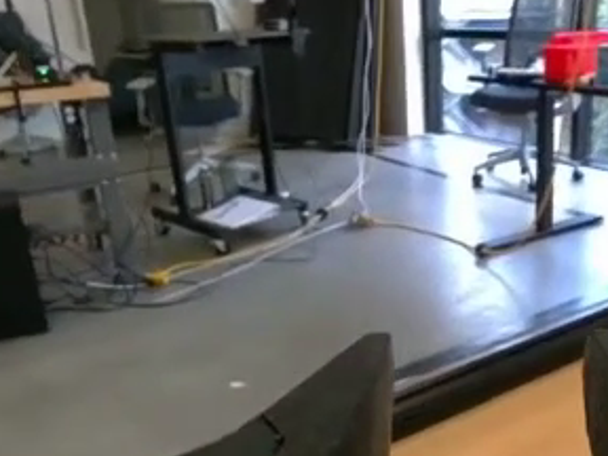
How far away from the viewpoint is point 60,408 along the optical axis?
2.04 m

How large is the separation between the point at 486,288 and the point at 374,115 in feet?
8.07

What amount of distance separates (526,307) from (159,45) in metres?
1.90

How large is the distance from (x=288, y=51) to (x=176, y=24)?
530 mm

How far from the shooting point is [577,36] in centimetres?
232.9

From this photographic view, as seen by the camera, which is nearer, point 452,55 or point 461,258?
point 461,258

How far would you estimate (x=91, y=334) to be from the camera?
98.72 inches

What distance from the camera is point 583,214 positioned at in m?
3.02

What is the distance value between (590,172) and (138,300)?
2.33 metres

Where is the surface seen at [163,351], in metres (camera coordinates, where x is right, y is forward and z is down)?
(-0.439, 2.311, 0.401)

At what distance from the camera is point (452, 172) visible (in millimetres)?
4028

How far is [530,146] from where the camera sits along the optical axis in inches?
139.26

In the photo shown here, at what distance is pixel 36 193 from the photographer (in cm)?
269.0

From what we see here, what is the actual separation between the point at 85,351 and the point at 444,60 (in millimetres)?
3101

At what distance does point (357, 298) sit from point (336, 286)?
0.16m

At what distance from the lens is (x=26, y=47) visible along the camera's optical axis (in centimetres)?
299.5

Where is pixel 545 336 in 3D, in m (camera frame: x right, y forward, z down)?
(0.172, 0.465, 0.078)

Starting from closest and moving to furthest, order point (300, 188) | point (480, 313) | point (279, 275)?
point (480, 313), point (279, 275), point (300, 188)

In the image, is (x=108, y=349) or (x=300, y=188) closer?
(x=108, y=349)

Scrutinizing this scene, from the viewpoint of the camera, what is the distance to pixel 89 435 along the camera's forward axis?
1.89 m

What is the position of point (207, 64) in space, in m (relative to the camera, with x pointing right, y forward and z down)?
(-0.401, 3.141, -0.714)

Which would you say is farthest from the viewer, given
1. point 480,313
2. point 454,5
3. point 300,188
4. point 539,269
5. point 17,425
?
point 454,5

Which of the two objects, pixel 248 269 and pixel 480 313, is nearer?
pixel 480 313
